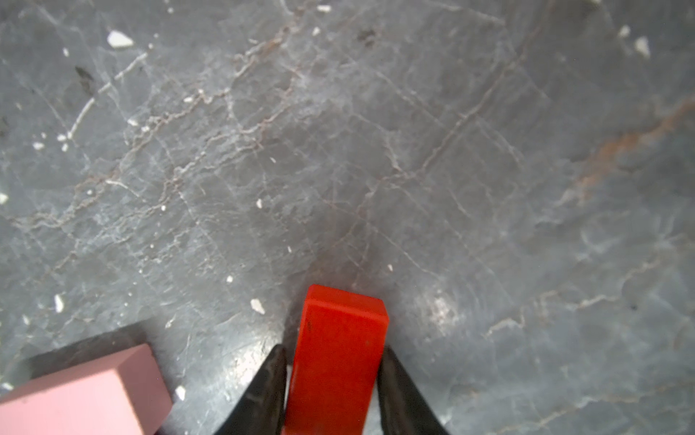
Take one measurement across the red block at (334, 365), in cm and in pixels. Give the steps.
Real size ≈ 2.8 cm
Endpoints: (294, 358), (376, 373)
Size in pixels = sqrt((376 - 294)^2 + (373 - 358)^2) = 83 px
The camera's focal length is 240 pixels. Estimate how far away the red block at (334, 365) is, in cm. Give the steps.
Depth = focal length * real size / size in pixels = 240 * 2.8 / 83 = 8.1 cm
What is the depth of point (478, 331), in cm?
9.3
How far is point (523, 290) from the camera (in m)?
0.090
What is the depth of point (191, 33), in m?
0.085
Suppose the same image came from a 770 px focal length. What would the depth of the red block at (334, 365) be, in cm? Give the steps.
Depth = focal length * real size / size in pixels = 770 * 2.8 / 83 = 26.0 cm
